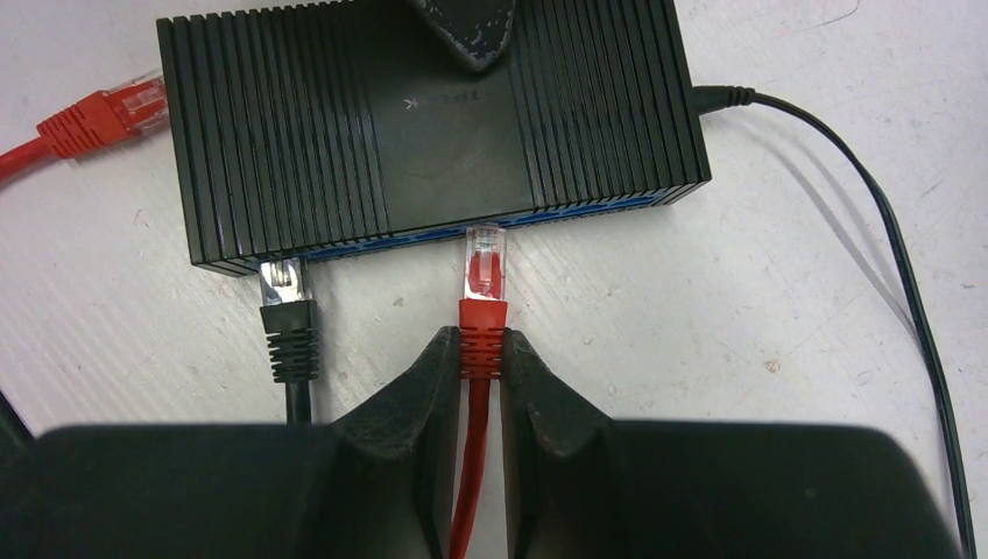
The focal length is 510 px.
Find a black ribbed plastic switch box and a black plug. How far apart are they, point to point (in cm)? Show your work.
Black ribbed plastic switch box: at (430, 128), depth ≈ 13.4 cm
Black plug: at (287, 306), depth ≈ 13.6 cm
Difference in the image plane ≈ 6.1 cm
Depth difference = 13.6 - 13.4 = 0.2 cm
Straight-line distance = √(difference in the image plane² + depth difference²) = √(6.1² + 0.2²) = 6.1 cm
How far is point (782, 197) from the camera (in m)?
0.169
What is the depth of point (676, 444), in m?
0.033
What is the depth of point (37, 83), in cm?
15.1
